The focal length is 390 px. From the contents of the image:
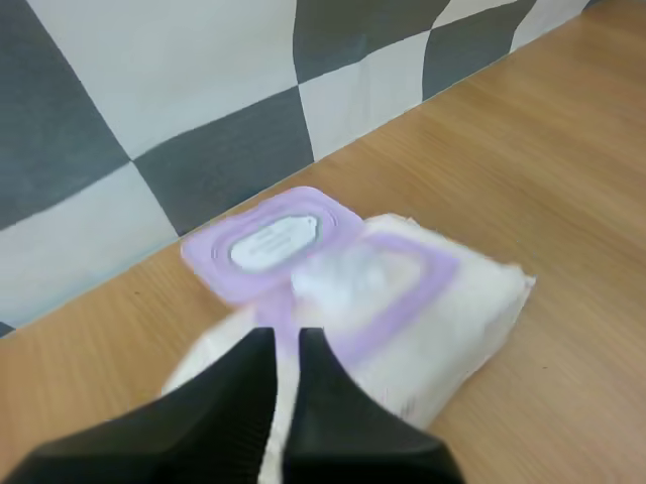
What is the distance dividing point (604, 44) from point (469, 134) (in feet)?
0.784

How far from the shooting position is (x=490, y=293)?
0.716 ft

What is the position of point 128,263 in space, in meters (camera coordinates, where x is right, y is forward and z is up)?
(-0.186, 0.360, -0.021)

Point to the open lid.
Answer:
(270,240)

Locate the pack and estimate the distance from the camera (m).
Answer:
(454, 333), 0.207 m

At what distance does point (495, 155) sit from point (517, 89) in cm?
11.6

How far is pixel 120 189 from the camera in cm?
31.3

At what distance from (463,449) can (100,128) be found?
32.4 cm

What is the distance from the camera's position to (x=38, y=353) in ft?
0.991

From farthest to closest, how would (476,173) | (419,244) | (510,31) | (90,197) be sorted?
(510,31), (476,173), (90,197), (419,244)

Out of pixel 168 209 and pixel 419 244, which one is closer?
pixel 419 244

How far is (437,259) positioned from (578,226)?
17.2 cm

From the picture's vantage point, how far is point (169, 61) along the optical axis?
0.895 feet

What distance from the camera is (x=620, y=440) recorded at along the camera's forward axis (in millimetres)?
234

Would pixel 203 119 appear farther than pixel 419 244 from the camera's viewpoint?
Yes

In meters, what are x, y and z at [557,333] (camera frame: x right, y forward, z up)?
(0.161, 0.275, -0.065)

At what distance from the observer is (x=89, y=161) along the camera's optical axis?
285mm

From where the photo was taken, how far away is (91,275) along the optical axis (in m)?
0.343

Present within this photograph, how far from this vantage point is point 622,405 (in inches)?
9.62
